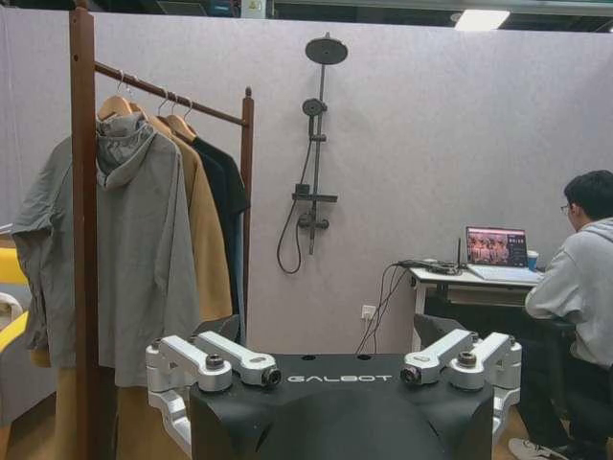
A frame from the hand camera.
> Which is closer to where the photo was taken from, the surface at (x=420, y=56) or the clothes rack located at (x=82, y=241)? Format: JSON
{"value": "clothes rack located at (x=82, y=241)"}
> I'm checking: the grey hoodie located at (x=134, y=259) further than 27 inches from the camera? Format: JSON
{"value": true}
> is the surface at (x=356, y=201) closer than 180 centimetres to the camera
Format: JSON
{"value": false}
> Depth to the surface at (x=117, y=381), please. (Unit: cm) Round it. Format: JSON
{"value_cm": 96}
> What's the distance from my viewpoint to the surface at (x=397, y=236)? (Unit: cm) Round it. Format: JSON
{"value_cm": 240}
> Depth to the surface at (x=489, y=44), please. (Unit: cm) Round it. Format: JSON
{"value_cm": 226}
